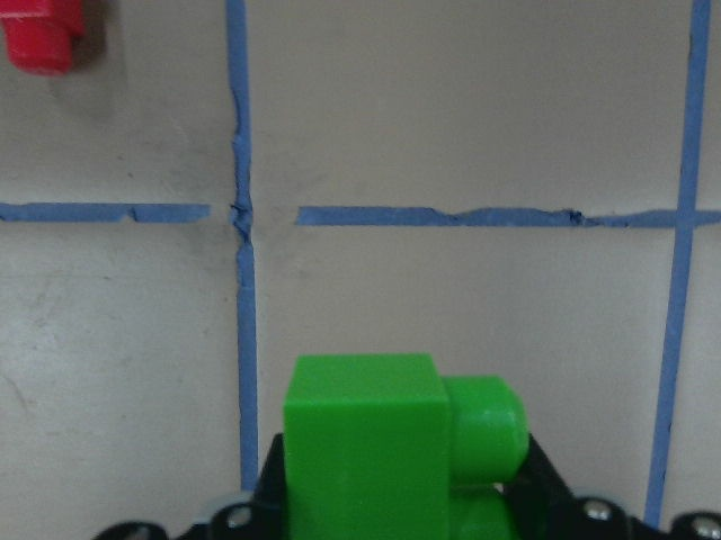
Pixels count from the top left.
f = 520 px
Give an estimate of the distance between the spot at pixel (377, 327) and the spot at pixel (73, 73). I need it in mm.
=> 205 millimetres.
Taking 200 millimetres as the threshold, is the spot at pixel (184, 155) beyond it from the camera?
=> Yes.
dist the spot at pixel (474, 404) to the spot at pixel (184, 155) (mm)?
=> 206 millimetres.
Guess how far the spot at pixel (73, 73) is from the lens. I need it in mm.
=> 264 millimetres.
